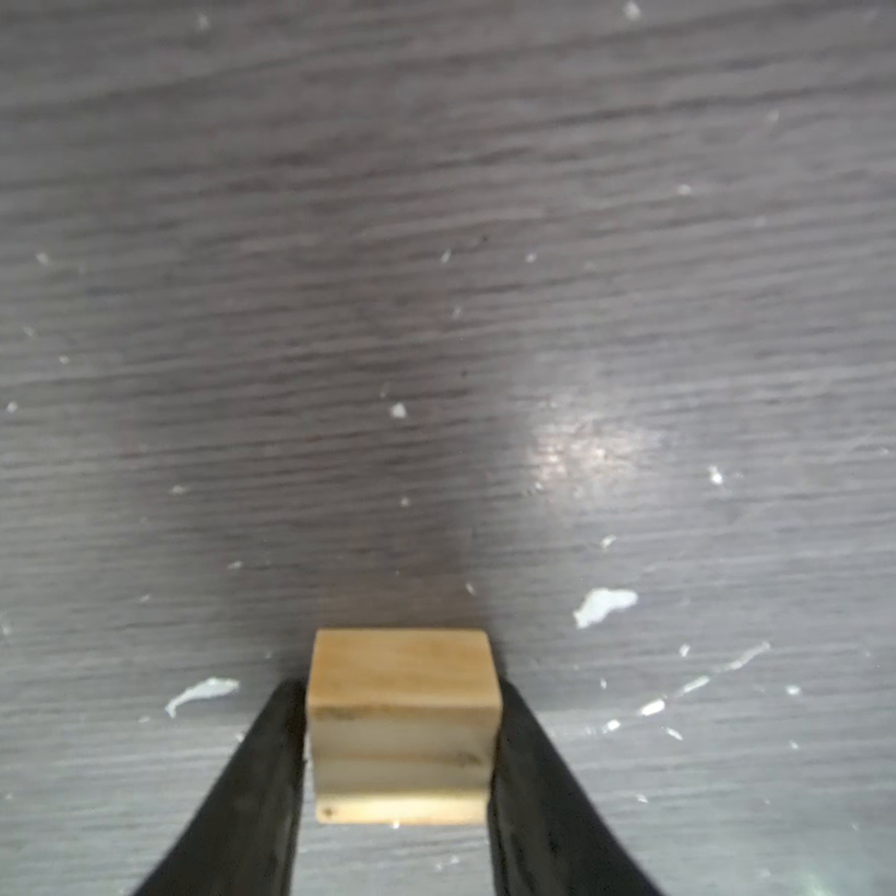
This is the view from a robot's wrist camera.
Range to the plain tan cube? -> about 0.079 m
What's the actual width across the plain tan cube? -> about 0.030 m
